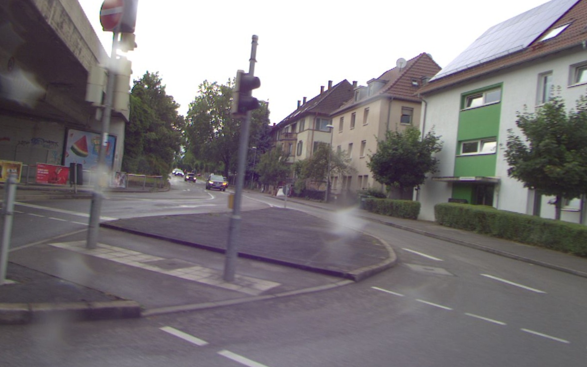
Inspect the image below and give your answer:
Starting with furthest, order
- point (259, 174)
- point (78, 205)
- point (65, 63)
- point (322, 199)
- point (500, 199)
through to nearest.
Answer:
point (259, 174)
point (322, 199)
point (500, 199)
point (65, 63)
point (78, 205)

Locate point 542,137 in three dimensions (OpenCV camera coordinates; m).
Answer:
(9.72, -1.76, 20.13)

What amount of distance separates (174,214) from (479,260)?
9.05m

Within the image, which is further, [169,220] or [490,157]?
[490,157]

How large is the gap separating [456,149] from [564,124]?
11.3 metres

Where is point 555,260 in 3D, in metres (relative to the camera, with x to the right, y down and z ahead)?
(8.09, 2.30, 16.03)

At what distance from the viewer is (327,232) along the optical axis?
14065 millimetres

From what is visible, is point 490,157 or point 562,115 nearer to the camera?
point 562,115

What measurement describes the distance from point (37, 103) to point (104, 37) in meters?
18.8

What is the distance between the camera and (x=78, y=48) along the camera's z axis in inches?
664

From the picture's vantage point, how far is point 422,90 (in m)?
35.0

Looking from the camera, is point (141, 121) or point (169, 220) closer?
point (169, 220)

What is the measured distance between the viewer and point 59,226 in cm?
953

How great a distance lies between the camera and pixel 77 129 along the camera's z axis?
32.6 m

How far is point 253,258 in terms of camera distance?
854 centimetres

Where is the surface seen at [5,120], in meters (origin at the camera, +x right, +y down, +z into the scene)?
(-17.98, -3.79, 29.24)

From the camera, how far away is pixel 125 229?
9.58 metres

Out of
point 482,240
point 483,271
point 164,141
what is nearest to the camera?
point 483,271

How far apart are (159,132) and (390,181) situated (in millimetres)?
22455

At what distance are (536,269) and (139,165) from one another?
3397 cm

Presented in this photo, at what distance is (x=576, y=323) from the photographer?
7.46m

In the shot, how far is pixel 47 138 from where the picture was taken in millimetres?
31271

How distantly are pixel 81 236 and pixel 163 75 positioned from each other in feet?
133
